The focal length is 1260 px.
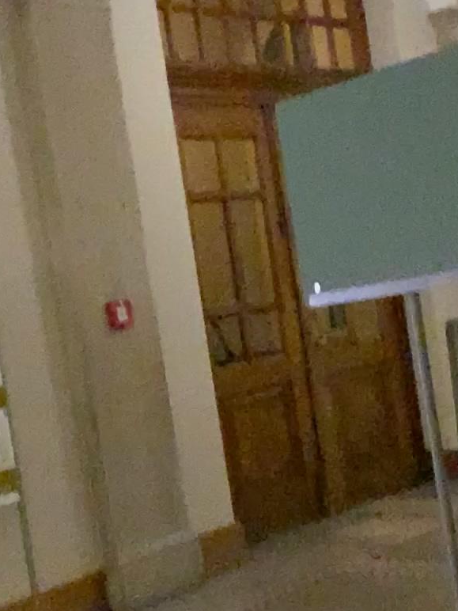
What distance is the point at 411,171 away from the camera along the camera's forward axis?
226cm

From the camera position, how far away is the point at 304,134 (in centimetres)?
241

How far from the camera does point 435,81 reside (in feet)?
7.26

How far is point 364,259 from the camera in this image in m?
2.33
